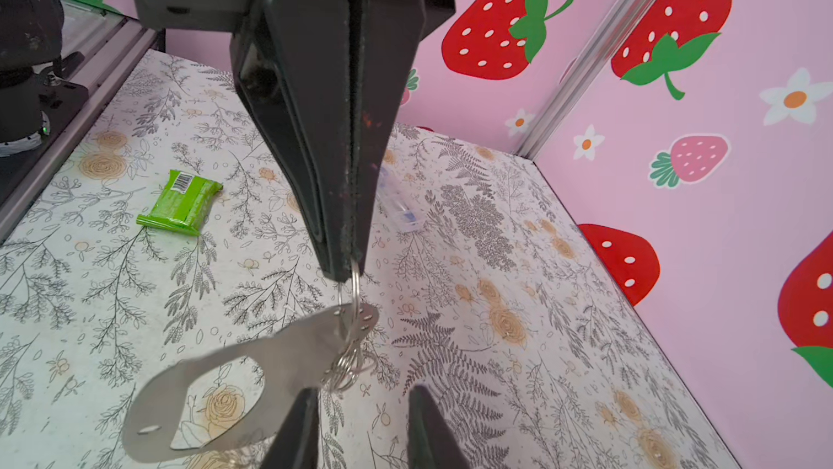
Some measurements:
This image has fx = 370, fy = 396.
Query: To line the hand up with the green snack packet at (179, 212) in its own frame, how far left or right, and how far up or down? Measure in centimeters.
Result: 17 centimeters left / 8 centimeters down
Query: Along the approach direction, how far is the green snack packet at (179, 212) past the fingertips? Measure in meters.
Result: Approximately 0.24 meters
